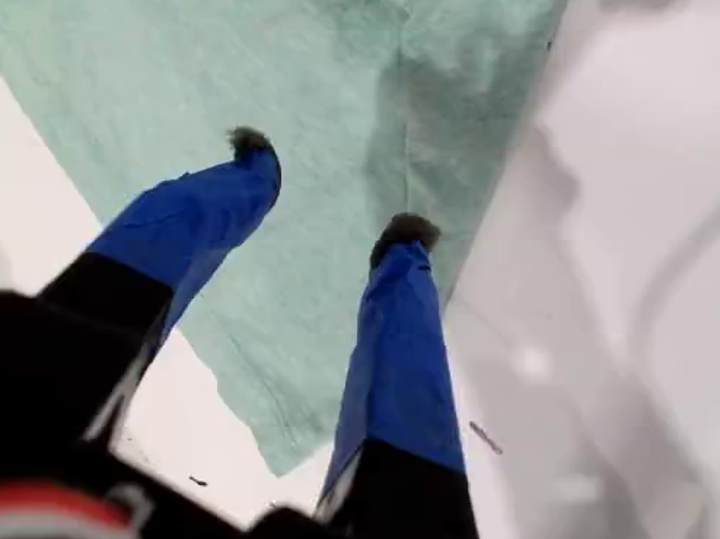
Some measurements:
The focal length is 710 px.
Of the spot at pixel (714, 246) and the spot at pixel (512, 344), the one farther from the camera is the spot at pixel (512, 344).
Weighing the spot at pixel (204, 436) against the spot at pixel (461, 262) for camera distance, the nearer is the spot at pixel (461, 262).
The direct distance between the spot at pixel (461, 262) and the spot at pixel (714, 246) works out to 7.8 cm.
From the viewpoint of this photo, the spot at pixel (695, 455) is 22.6 cm away.
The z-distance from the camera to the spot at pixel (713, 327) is 21.3 cm.
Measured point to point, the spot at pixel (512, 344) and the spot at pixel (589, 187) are 6.0 cm apart.
